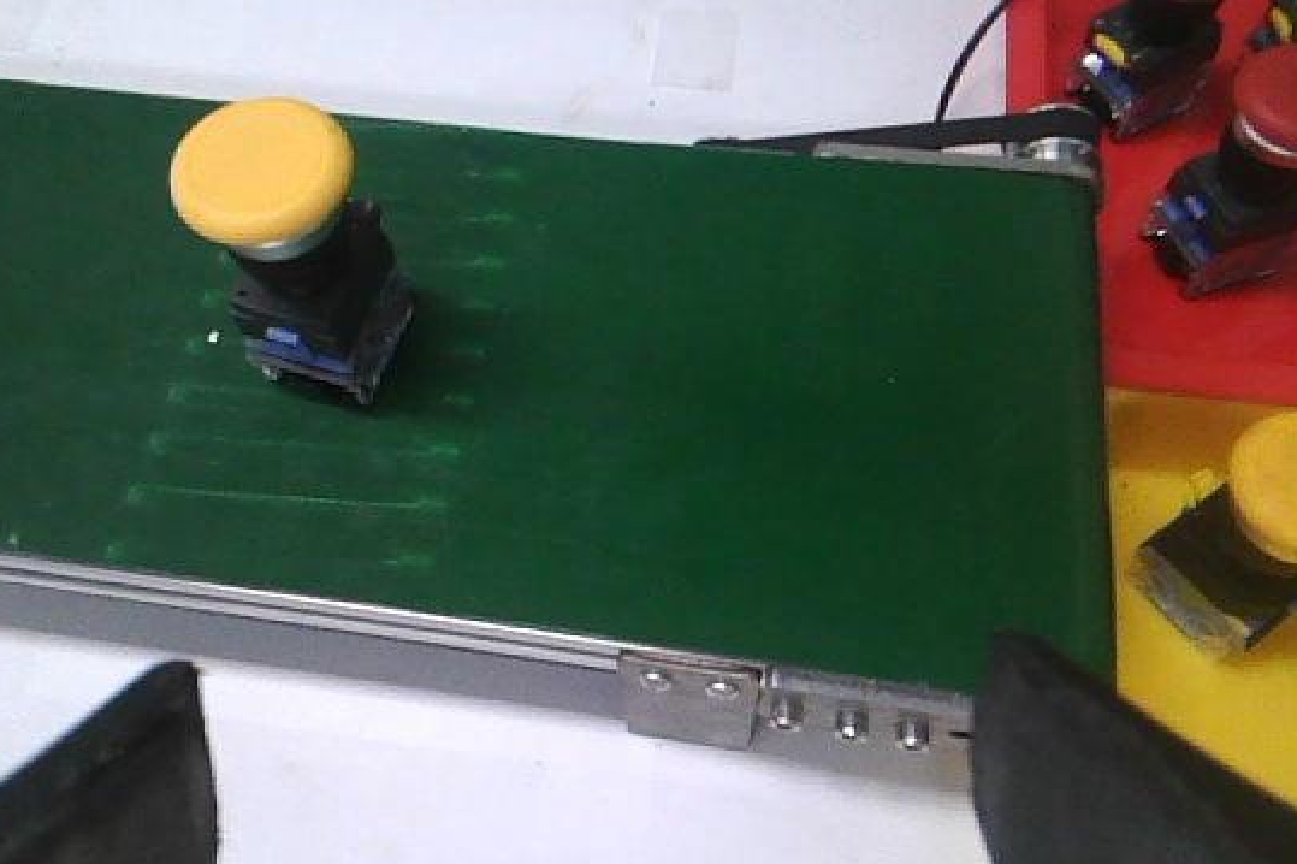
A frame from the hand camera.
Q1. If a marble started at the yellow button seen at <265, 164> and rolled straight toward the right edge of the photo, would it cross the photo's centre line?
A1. yes

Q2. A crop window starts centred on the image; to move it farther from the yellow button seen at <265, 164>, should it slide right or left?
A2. right

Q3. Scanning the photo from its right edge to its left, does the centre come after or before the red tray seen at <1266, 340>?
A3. after

